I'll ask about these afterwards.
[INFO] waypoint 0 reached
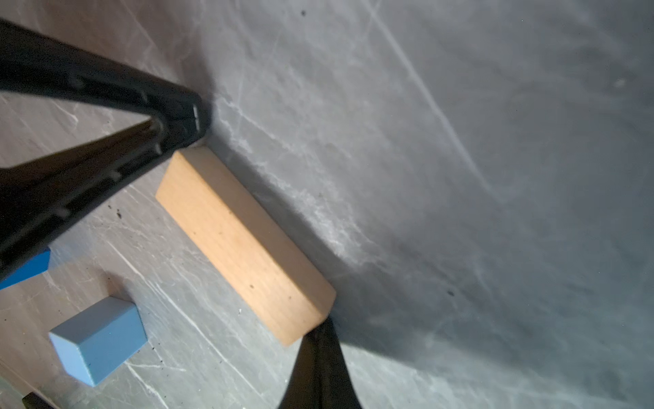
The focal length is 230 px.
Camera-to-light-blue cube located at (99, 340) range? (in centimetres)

13.1 cm

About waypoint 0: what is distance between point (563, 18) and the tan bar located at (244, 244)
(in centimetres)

10.0 cm

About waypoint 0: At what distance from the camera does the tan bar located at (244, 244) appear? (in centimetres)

8.1 cm

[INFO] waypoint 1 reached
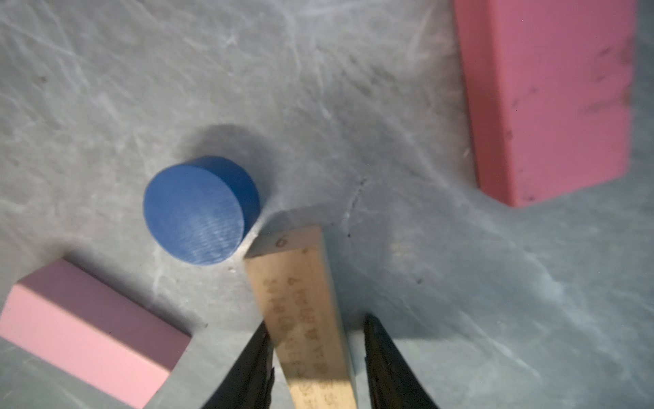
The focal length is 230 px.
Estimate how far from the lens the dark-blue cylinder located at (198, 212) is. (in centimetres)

6.6 cm

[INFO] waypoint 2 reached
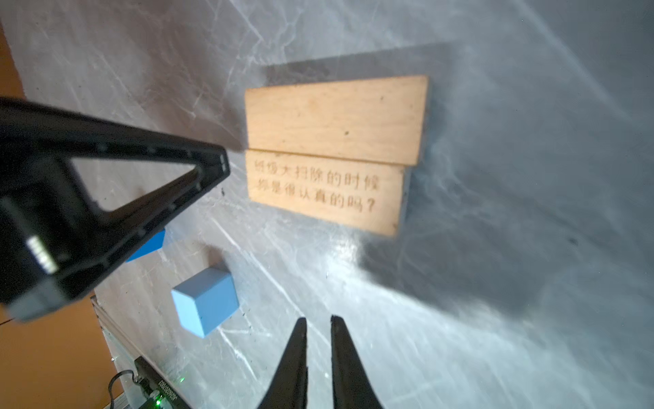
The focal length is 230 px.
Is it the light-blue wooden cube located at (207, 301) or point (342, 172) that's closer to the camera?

point (342, 172)

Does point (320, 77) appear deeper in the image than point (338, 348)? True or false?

true

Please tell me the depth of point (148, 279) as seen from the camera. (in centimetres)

27.4 cm

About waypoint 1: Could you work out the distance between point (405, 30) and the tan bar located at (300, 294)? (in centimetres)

7.9 cm

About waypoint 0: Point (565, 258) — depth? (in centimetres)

6.1 cm

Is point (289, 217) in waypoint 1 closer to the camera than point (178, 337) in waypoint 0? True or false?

true

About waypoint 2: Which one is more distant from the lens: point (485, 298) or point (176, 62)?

point (176, 62)

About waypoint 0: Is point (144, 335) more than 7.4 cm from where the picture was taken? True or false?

true

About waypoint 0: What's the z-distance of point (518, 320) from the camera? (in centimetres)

6.9 cm

